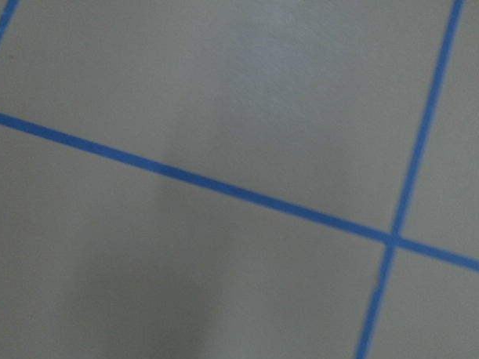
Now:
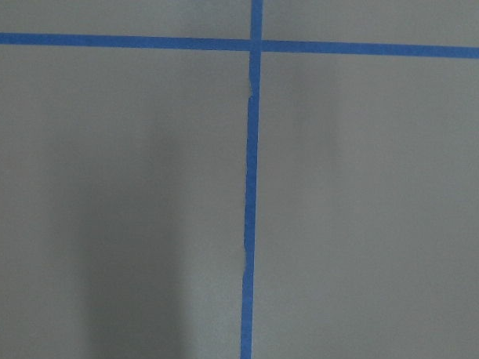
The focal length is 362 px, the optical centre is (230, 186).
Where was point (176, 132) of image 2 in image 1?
[297, 304]
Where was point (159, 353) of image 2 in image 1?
out of view
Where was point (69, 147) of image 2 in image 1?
[187, 290]
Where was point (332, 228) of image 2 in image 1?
out of view
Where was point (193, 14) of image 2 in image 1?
[341, 195]
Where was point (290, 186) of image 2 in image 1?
out of view
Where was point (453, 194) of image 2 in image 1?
out of view
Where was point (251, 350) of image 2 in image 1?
out of view
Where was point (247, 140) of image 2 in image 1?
[364, 332]
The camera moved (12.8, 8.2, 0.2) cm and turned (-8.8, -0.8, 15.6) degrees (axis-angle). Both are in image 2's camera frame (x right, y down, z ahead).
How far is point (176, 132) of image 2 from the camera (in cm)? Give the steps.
Match in image 1: (297, 304)
Lens distortion: small
With the camera's turn undone = (297, 304) rotated by (8.8, 0.8, -15.6) degrees = (321, 224)
Shift in x = 321 - 176 = 145 px
Pixels from centre = 321 - 230 = 91 px
Depth = (focal length * move right - pixels from centre * move ahead) / shift = (362 * 12.8 - 91 * 0.2) / 145 = (4633.6 - 18.2) / 145 = 4615.4 / 145 = 31.8 cm
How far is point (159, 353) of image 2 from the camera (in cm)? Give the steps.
Match in image 1: out of view, so can't triangulate
Estimated depth ~ 32.8 cm
